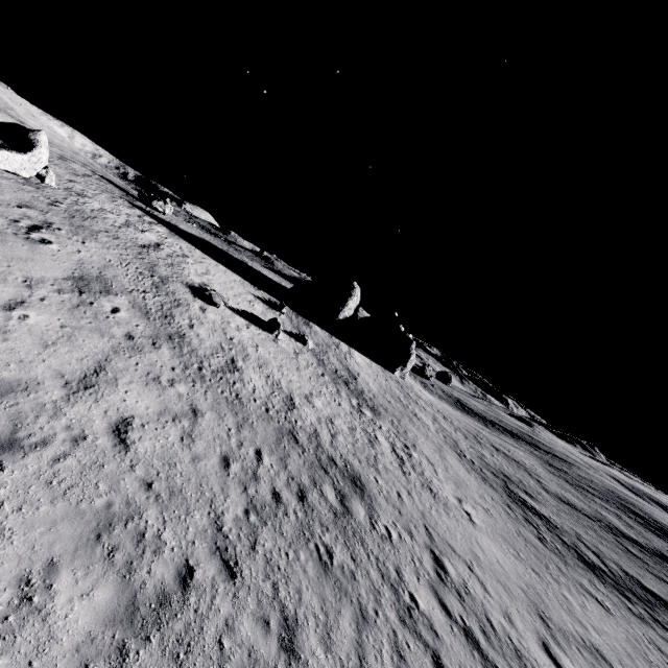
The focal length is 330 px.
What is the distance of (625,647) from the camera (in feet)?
51.2

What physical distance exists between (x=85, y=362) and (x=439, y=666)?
43.7 feet

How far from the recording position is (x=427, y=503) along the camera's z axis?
58.6ft

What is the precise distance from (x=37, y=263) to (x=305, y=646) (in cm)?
1552

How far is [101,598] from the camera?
578cm

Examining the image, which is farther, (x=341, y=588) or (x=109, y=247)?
(x=109, y=247)

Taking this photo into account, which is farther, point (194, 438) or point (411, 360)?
point (411, 360)

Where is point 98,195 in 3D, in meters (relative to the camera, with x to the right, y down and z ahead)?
(-17.25, -10.14, 24.48)

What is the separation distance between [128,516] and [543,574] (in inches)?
827

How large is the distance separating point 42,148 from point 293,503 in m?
16.4

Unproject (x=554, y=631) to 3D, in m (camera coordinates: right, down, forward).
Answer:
(9.01, 12.16, 13.62)

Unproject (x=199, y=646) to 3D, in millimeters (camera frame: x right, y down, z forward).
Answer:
(-2430, 5663, 6051)

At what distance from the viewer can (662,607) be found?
22.4 meters

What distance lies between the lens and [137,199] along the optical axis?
1296 inches

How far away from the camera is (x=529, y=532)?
2261 centimetres

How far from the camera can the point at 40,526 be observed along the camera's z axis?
6.10m

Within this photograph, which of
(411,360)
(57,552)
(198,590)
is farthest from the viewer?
(411,360)

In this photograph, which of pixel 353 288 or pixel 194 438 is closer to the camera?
pixel 194 438

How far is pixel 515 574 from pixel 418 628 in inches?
383

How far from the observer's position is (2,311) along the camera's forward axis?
985 cm

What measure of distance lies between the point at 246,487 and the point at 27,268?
446 inches

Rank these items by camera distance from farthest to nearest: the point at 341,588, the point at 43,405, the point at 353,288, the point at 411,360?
1. the point at 411,360
2. the point at 353,288
3. the point at 341,588
4. the point at 43,405

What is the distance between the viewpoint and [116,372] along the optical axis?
1097cm
